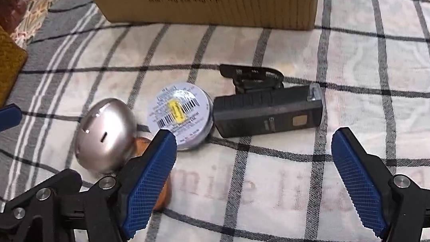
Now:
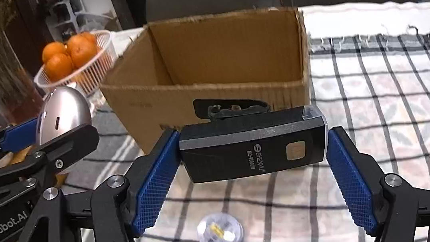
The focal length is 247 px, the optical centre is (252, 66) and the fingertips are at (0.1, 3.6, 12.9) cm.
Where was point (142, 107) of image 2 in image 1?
out of view
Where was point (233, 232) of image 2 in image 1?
[198, 116]
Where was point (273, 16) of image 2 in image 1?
out of view
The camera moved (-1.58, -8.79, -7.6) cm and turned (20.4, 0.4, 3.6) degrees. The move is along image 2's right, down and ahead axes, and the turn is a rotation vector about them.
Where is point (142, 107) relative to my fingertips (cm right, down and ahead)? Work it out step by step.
In image 1: out of view, so can't triangulate
Depth ≈ 24.7 cm
Right of the camera ≈ -12.0 cm
Down from the camera ≈ 4.4 cm
Offset = (right, down, depth) - fingertips = (-12.0, 4.4, 24.7) - (0.1, 3.6, 12.9) = (-12.1, 0.8, 11.8) cm
Between the fingers? no
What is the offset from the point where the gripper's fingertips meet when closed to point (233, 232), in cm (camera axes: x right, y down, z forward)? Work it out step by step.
In image 1: (198, 116)
Lens distortion: large, but it has little effect on this depth
Corrected for the turn = (198, 116) rotated by (-20.4, -0.4, -3.6) degrees = (194, 224)
Shift in x = 194 - 233 = -39 px
Pixels from centre = 194 - 252 = -58 px
Depth = (focal length · move right - pixels from centre · move ahead) / shift = (247 · (-1.58) - (-58) · (-7.6)) / (-39) = (-390.26 - 440.8) / (-39) = -831.06 / (-39) = 21.3 cm
Right of the camera ≈ -2.0 cm
Down from the camera ≈ 17.1 cm
Offset = (right, down, depth) - fingertips = (-2.0, 17.1, 21.3) - (0.1, 3.6, 12.9) = (-2.1, 13.5, 8.4) cm
Between the fingers? no
